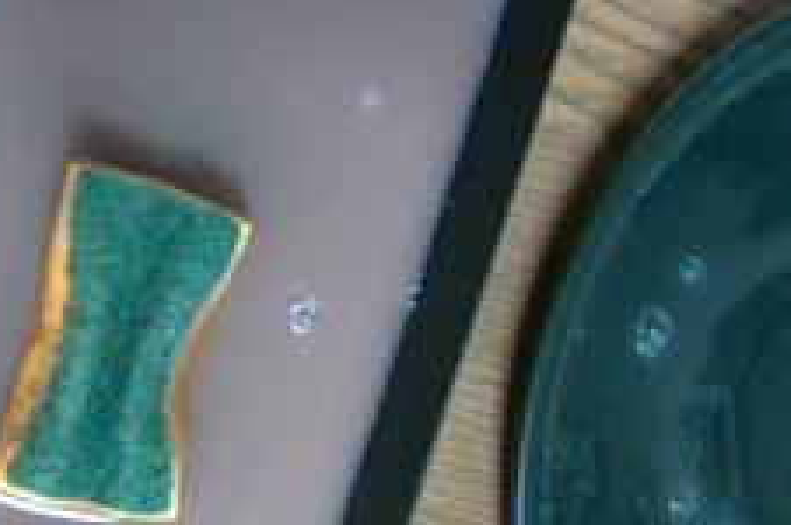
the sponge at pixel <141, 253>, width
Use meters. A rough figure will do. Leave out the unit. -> 0.05
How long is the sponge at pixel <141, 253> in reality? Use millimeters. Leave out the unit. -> 96
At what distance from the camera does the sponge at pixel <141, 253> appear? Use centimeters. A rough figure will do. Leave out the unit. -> 32
